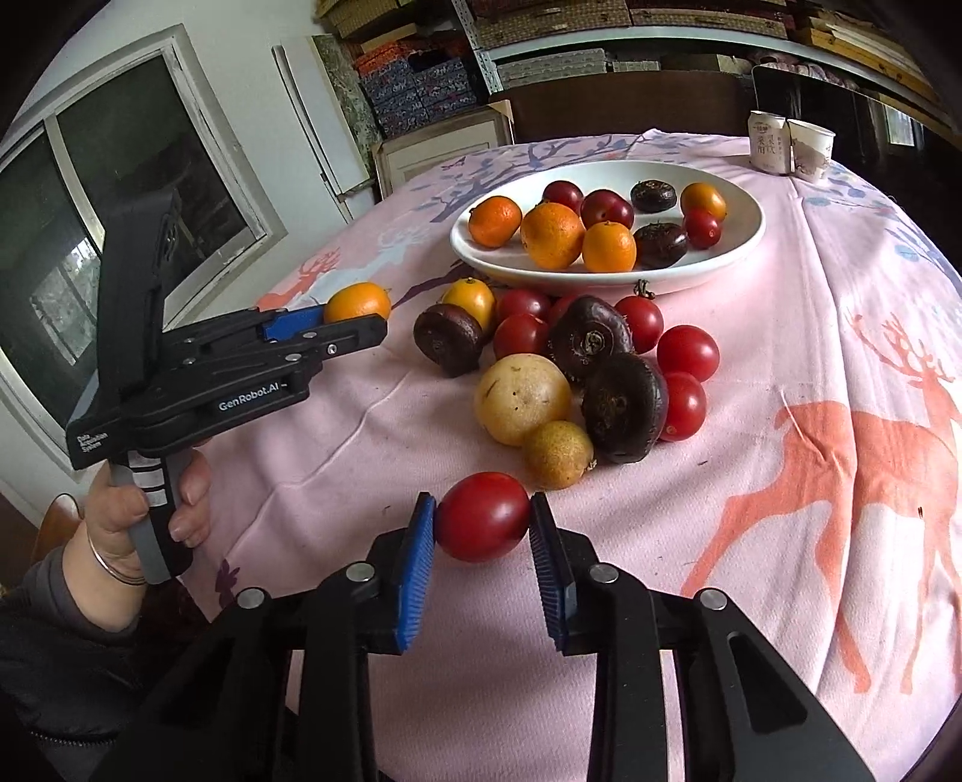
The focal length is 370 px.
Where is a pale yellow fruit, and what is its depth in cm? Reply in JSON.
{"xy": [522, 392], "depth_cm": 15.1}
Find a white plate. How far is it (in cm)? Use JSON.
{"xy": [606, 172], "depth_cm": 32.0}
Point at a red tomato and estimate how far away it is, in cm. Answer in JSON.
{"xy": [482, 517], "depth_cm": 11.4}
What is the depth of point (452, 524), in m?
0.115
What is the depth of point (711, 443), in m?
0.138
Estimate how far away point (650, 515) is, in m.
0.126
